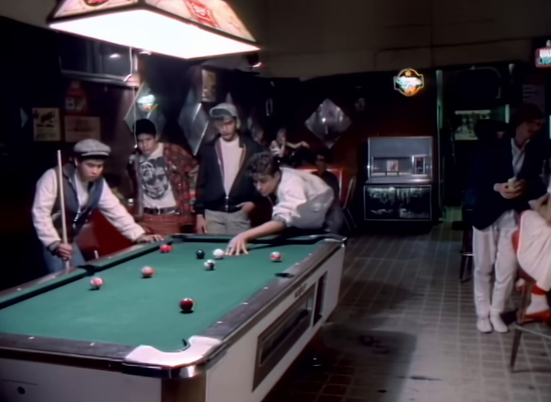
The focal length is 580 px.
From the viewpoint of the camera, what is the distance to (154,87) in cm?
472

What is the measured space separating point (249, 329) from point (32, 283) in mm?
1166

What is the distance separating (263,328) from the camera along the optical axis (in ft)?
7.45

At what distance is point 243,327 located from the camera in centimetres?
202

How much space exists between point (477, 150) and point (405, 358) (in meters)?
1.63

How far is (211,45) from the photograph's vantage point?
4.01 m

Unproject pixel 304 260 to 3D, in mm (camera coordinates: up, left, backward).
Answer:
(-314, -155, -3045)

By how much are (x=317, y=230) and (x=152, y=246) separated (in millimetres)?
1385

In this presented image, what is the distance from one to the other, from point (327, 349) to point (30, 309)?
6.90ft

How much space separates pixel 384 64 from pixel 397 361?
5.39m

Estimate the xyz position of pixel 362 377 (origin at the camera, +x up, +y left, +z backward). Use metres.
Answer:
(-1.03, -0.51, -3.37)

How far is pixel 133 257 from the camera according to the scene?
346cm

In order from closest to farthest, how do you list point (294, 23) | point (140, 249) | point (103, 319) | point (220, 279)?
point (103, 319)
point (220, 279)
point (140, 249)
point (294, 23)

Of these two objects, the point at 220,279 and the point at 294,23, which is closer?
the point at 220,279

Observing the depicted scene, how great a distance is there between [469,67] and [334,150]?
2.27 metres

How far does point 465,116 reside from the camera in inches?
388

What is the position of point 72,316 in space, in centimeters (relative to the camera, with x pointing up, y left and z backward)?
(-45, 78, -223)

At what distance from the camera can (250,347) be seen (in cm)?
215

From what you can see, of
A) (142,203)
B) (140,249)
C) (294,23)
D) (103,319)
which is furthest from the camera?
(294,23)

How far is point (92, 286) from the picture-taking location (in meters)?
2.71

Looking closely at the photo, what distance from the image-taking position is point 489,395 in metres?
3.09

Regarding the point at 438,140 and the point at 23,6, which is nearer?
the point at 23,6
